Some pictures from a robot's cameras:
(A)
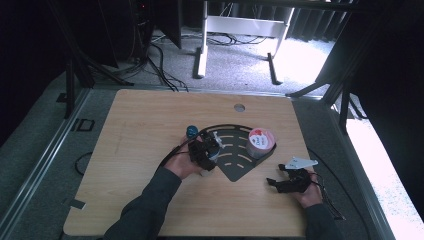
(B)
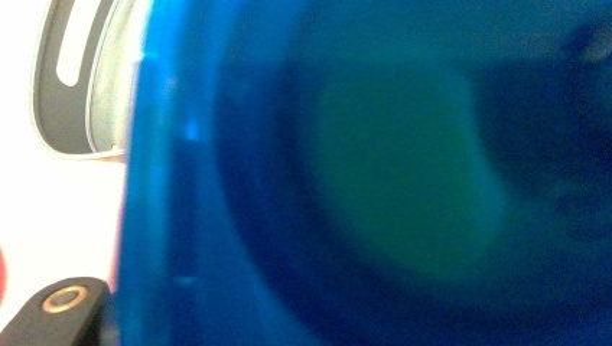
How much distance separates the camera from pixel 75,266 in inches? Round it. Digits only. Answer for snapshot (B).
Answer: 7
